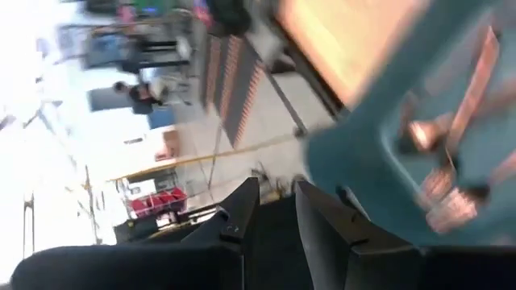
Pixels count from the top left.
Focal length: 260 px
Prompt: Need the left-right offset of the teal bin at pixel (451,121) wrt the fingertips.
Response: right: 19.1 centimetres

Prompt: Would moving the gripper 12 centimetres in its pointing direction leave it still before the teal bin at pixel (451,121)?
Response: yes

